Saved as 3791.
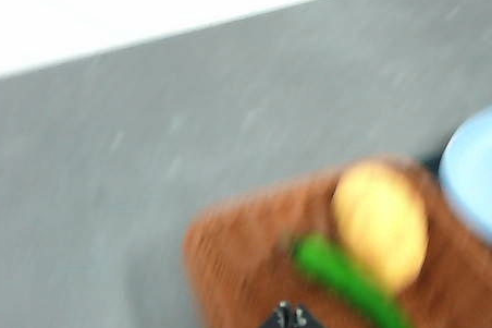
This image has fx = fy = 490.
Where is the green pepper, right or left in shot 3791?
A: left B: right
B
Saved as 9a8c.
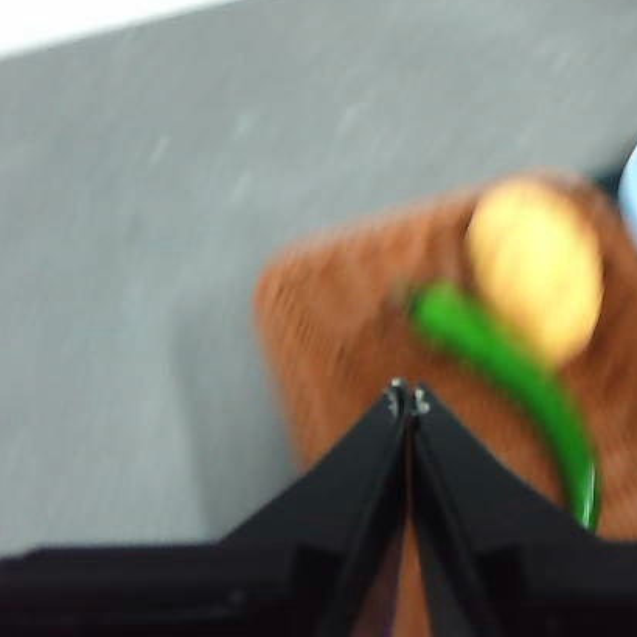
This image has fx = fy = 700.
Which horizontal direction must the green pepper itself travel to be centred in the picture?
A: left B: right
A
